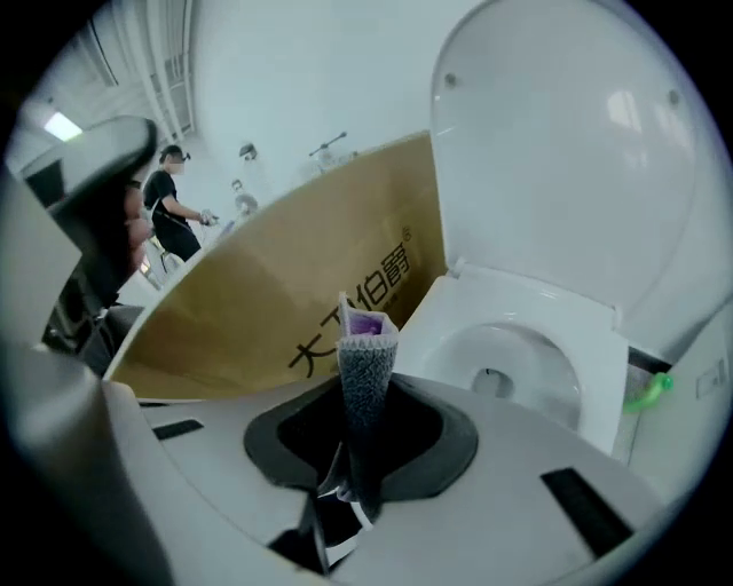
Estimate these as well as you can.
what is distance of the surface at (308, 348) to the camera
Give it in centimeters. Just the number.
29
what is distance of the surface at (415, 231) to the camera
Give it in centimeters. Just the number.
40
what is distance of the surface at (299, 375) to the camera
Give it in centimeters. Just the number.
29
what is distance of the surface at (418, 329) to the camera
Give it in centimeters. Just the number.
28
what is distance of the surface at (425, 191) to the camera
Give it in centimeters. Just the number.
38
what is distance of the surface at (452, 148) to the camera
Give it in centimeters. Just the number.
18
